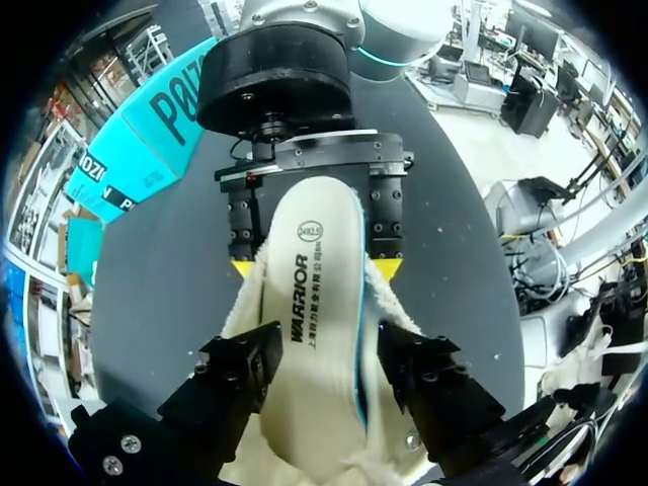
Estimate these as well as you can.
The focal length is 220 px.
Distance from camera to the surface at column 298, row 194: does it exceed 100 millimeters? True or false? true
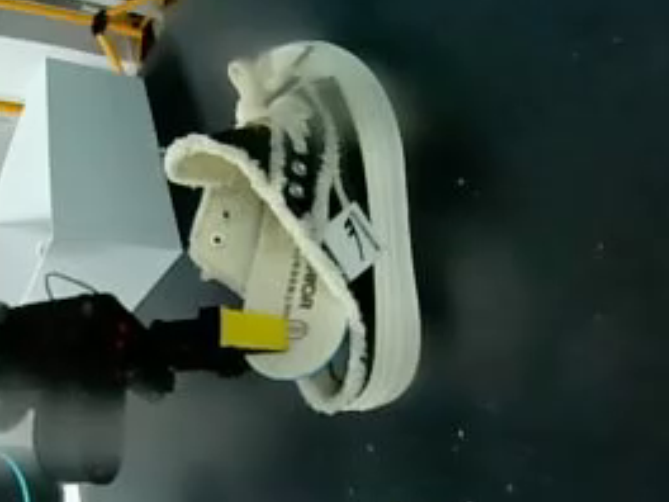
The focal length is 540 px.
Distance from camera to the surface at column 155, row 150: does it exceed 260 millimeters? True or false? true
